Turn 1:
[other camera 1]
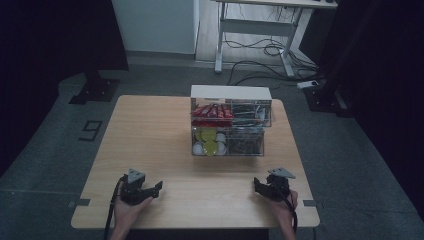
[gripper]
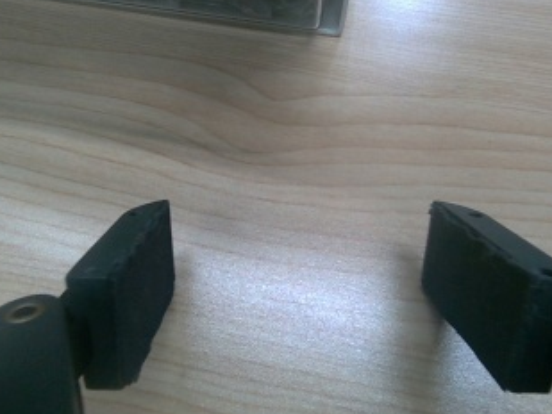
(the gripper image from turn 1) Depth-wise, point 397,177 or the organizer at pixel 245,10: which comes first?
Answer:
point 397,177
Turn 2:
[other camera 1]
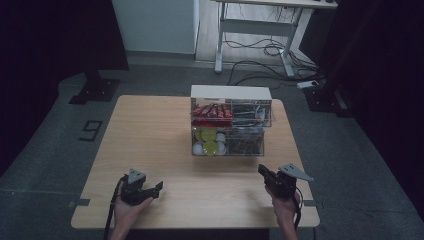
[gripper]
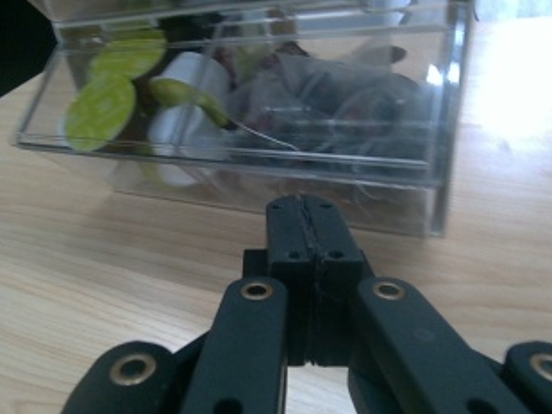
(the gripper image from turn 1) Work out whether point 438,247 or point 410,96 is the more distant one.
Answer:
point 410,96
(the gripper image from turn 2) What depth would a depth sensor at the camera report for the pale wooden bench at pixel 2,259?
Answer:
292 millimeters
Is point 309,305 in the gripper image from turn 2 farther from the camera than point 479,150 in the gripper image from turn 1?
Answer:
no
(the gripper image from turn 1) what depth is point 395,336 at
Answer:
98 millimeters
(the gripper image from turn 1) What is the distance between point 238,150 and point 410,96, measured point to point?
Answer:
65 millimeters
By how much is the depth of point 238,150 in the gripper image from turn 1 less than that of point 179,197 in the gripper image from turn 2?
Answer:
163 millimeters
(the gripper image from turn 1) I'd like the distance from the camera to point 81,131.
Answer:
129 millimeters
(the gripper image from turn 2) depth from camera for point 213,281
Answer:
236 millimeters
